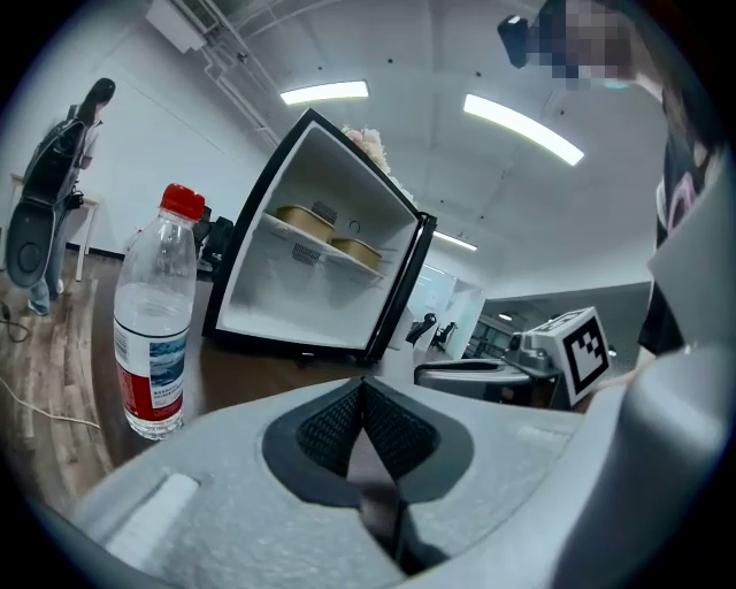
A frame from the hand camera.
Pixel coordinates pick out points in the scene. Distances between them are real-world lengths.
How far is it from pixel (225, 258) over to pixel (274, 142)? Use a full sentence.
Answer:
Going straight from pixel (225, 258) to pixel (274, 142) covers 3.81 meters.
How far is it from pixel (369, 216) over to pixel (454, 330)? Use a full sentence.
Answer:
Going straight from pixel (369, 216) to pixel (454, 330) covers 5.46 meters.
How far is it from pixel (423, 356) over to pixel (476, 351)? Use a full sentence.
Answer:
Going straight from pixel (423, 356) to pixel (476, 351) covers 2.23 meters.
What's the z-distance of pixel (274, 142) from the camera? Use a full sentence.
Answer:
From the lens, pixel (274, 142) is about 2.43 meters away.
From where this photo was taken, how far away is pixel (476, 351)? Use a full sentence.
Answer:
Relative to the camera, pixel (476, 351) sits at a depth of 4.79 meters.
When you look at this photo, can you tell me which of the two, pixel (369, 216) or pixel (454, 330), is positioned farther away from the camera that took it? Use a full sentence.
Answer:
Looking at pixel (369, 216) and pixel (454, 330), the one further back is pixel (454, 330).
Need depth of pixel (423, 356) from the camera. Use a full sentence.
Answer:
Pixel (423, 356) has a depth from the camera of 4.05 meters.
